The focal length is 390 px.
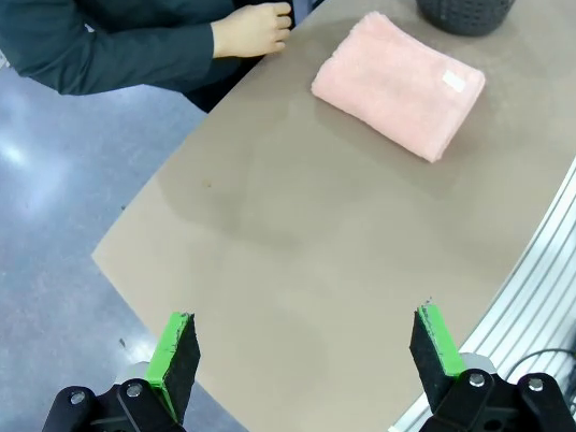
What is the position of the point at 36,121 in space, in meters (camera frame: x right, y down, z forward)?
(-1.607, -0.586, 2.068)

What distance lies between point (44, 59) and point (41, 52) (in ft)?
0.04

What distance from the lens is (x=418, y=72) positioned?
1.966ft

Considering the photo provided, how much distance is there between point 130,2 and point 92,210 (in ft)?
4.88

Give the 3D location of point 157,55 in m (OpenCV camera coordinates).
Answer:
(-0.201, -0.243, 0.536)

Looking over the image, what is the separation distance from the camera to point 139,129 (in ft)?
6.06

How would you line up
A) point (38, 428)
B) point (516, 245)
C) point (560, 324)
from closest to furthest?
point (516, 245) < point (560, 324) < point (38, 428)

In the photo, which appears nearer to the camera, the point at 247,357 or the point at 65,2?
the point at 65,2

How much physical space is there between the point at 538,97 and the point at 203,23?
24.85 inches

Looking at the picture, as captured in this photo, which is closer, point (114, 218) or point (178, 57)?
point (178, 57)

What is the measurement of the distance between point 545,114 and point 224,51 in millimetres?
586

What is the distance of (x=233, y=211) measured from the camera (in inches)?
25.89

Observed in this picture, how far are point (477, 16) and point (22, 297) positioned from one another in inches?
89.49

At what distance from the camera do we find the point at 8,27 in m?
0.39

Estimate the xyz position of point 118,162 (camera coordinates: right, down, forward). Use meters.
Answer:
(-0.850, -0.263, 1.820)

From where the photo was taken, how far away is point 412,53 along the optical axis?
61.6 cm

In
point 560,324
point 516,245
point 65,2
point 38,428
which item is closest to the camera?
point 65,2

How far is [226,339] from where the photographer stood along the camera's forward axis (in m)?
0.60

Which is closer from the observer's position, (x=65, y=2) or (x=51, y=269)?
(x=65, y=2)

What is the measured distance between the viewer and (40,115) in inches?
81.74

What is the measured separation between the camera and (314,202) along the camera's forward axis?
2.078 ft

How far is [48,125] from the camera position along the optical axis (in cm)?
202.7

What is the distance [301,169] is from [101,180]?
1.51 m
